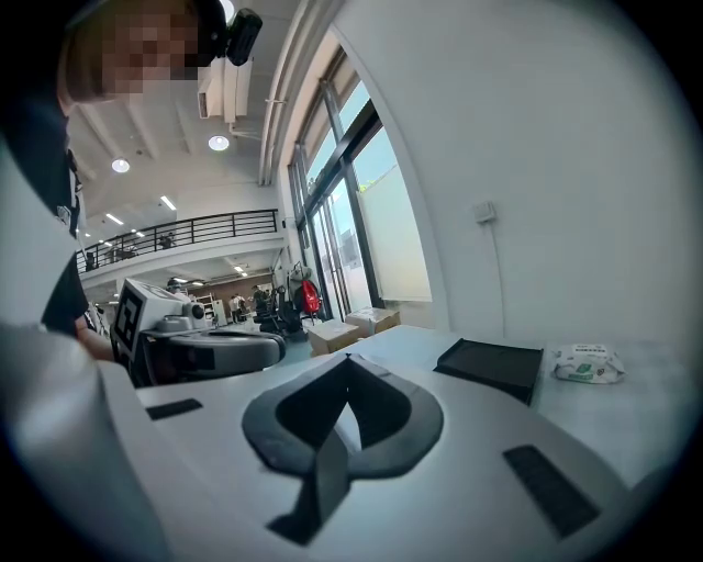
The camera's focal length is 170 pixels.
From where the picture was taken, pixel (x=293, y=194) is about 3.95 metres away.
From where the picture was taken, pixel (x=393, y=239) is about 1.57 metres away.
From where the picture was taken, pixel (x=231, y=166) is about 3.75 metres away.
From where the picture was taken, pixel (x=279, y=228) is about 4.67 metres away.
From where the picture was taken, pixel (x=221, y=217) is about 3.92 metres away.
From where the picture was taken, pixel (x=465, y=281) is about 0.75 metres away.
Measured from the camera, pixel (x=246, y=168) is 3.98 metres away.
Between pixel (x=221, y=217) and pixel (x=293, y=194), the distance is 2.29 metres.
